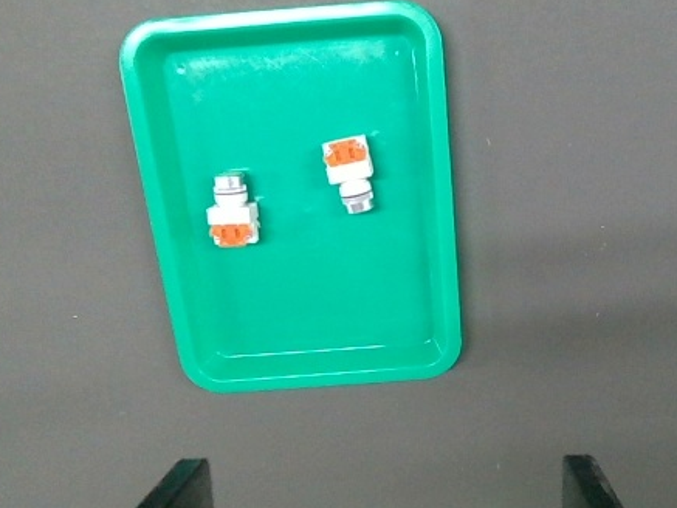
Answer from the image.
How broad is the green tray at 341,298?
Somewhere near 0.26 m.
